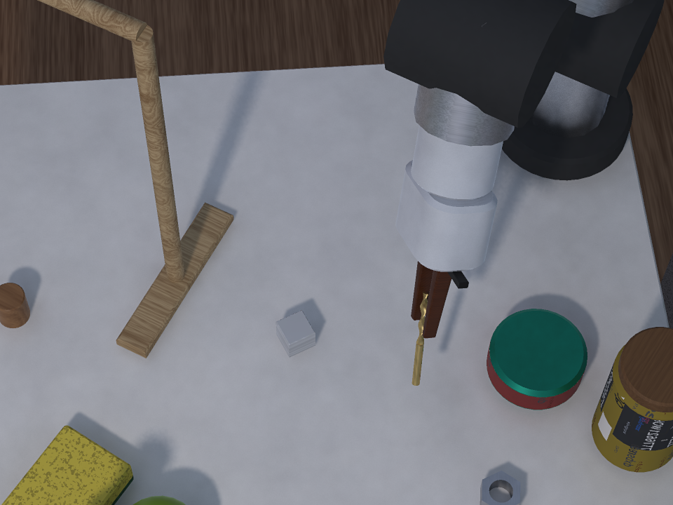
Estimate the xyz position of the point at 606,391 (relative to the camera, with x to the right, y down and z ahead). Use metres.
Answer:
(0.221, 0.114, 1.331)

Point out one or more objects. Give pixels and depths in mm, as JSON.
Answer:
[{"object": "block", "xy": [295, 333], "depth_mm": 1419}]

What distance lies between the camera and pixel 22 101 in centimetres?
156.5

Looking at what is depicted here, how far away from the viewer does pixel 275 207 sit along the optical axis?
4.958ft

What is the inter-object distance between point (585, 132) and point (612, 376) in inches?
11.56

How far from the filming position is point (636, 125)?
7.722 feet

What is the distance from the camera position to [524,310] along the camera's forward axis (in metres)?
1.427

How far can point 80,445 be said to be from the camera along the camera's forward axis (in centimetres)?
136.2

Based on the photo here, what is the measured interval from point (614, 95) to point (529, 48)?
0.298 m

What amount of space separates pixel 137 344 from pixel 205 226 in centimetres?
13.2

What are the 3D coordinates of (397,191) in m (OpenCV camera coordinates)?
(0.057, -0.057, 1.523)

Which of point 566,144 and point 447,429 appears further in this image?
point 566,144

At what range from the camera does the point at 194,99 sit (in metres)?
1.570

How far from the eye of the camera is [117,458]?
1.357 meters

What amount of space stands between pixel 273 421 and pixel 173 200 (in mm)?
214

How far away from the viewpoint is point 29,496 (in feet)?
4.392

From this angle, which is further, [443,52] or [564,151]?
[564,151]

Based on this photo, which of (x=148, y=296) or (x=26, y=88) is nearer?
(x=148, y=296)
